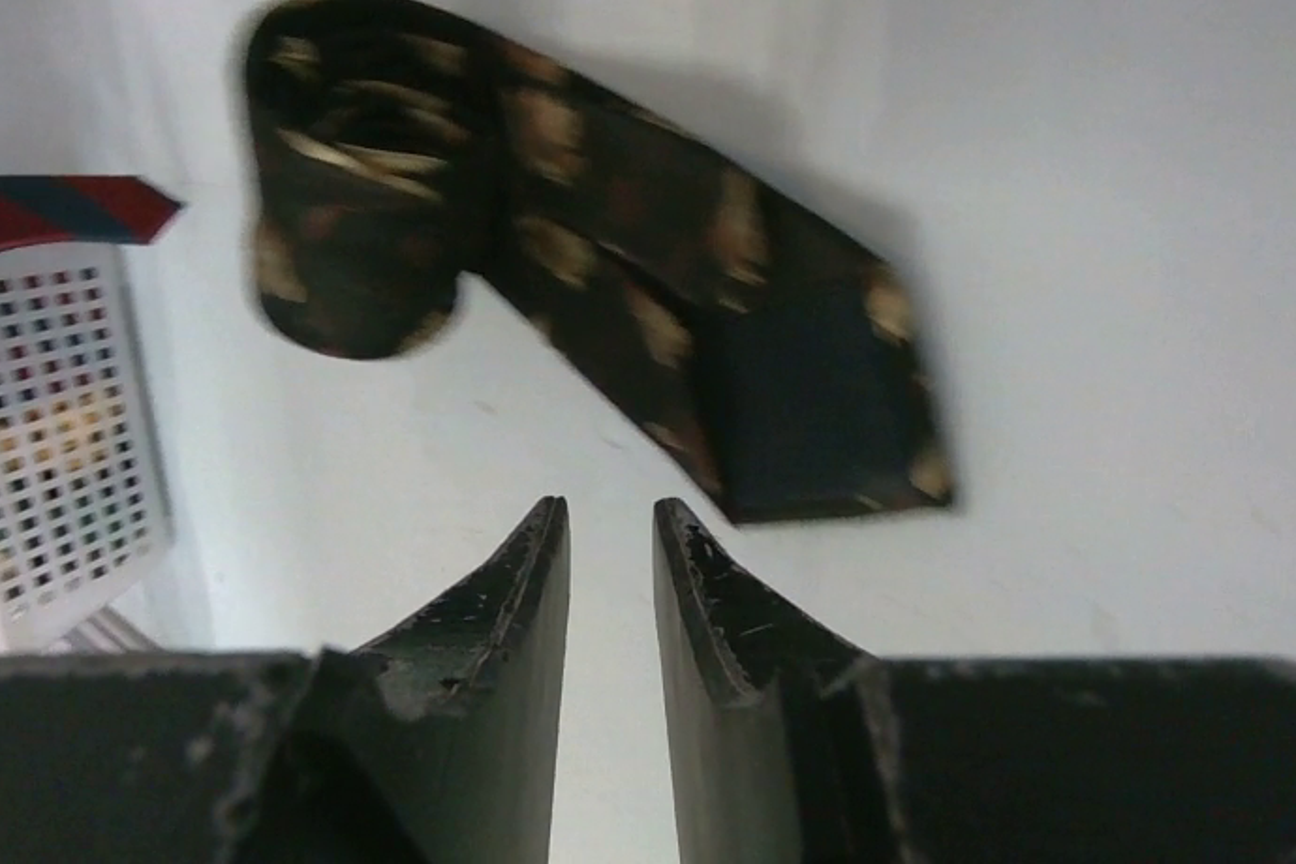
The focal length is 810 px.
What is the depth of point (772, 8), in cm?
18.0
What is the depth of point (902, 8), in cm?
16.4
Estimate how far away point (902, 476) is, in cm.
18.1
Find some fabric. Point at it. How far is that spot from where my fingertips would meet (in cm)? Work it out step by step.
Where the fingertips would meet: at (607, 512), depth ≈ 14.9 cm
Fabric: at (453, 160), depth ≈ 20.8 cm
Forward = object depth - fingertip depth = 20.8 - 14.9 = 5.9 cm
Right of the fingertips ≈ -4.0 cm
Down from the fingertips ≈ -8.3 cm
Straight-line distance = √(forward² + right² + down²) = √(5.9² + (-4.0)² + (-8.3)²) = 10.9 cm
